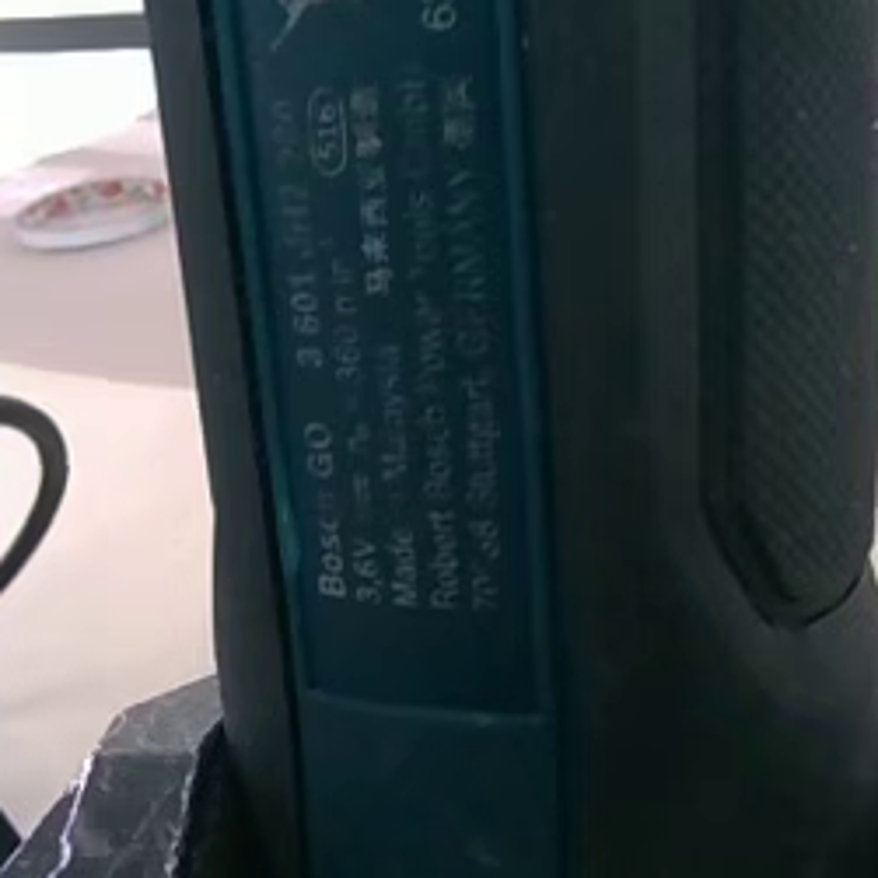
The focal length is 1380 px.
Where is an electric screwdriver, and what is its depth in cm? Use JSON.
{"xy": [519, 19], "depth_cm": 5.8}
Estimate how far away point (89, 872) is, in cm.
6.8
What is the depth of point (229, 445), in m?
0.07
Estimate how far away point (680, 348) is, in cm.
6.1
